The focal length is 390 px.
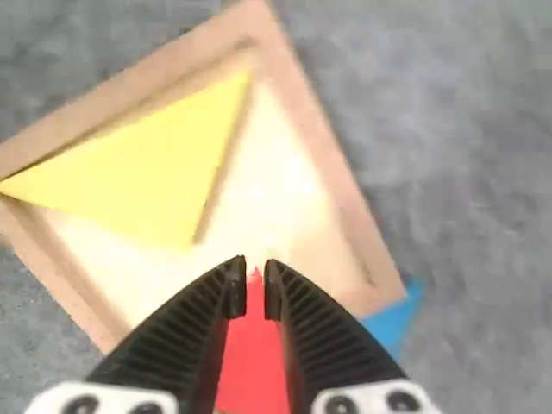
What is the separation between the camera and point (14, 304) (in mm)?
161

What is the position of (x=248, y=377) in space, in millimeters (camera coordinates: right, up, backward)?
(-10, -75, -169)

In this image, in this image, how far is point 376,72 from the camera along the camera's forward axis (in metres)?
0.14

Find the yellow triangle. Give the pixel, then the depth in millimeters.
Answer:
(142,181), 136 millimeters

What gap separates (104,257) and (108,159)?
4.3 centimetres

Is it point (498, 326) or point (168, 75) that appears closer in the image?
point (168, 75)

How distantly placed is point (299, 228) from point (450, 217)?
0.06m

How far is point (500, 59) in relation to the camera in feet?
0.46

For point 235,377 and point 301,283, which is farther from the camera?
point 235,377

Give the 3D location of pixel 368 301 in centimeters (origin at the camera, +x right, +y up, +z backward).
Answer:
(3.9, -4.0, -15.9)

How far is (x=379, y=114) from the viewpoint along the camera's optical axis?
0.14 metres

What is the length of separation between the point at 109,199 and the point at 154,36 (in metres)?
0.06

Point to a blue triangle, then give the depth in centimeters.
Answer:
[393,319], 16.4 centimeters

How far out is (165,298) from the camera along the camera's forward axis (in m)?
0.16

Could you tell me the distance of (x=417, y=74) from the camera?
139 mm

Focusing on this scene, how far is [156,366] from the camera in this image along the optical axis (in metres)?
0.08

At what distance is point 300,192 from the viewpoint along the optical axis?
14.9 cm

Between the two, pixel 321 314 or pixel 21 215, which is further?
pixel 21 215

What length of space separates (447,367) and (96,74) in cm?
19.3
